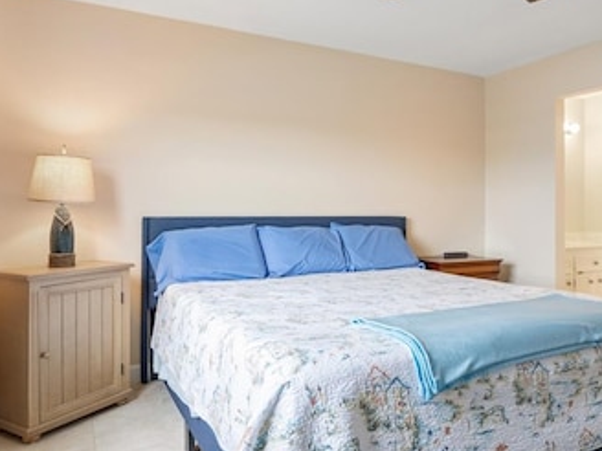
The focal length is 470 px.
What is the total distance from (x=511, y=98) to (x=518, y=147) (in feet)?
1.58

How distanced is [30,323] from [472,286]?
2.25 m

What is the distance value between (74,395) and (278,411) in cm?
168

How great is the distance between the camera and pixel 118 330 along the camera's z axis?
270 cm

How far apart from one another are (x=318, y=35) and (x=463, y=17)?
1053 millimetres

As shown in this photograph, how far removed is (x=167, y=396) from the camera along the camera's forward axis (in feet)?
9.51

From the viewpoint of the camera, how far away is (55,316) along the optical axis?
7.94 feet

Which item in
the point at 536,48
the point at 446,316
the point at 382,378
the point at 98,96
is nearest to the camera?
the point at 382,378

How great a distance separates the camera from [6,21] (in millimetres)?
2770

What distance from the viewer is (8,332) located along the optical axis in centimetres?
242

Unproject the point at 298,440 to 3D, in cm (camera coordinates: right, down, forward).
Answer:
(0, 56, 126)

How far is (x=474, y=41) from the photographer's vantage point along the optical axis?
3530 mm

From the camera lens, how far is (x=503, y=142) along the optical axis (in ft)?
14.3

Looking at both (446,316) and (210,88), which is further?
(210,88)

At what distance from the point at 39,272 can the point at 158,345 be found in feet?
2.40

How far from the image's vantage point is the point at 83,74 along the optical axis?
2.96 metres

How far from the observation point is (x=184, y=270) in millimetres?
2783

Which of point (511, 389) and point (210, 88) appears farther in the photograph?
point (210, 88)

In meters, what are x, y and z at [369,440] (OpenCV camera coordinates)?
(0.20, 0.60, 1.36)

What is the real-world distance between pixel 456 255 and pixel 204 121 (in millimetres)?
2485

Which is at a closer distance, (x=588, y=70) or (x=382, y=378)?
(x=382, y=378)

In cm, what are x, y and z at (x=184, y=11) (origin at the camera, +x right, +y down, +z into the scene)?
(-77, -143, 306)

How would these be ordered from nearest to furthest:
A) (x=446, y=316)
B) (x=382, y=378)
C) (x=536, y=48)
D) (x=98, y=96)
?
(x=382, y=378) → (x=446, y=316) → (x=98, y=96) → (x=536, y=48)
